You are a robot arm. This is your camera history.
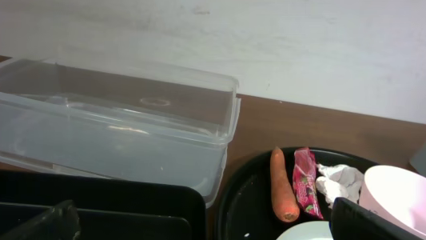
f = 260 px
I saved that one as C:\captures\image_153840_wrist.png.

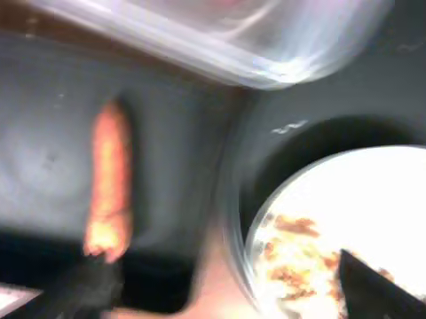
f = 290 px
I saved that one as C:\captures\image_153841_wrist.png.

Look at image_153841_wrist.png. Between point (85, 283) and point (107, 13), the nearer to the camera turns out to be point (85, 283).
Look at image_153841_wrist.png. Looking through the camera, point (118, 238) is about 25.0 cm away.
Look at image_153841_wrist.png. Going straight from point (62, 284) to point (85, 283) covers 0.9 cm.
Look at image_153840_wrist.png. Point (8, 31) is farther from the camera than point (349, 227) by 50.0 cm.
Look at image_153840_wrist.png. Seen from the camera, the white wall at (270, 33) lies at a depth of 56.6 cm.
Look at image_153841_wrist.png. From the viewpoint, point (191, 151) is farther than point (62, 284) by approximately 16.2 cm.
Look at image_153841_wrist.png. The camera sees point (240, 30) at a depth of 20.1 cm.
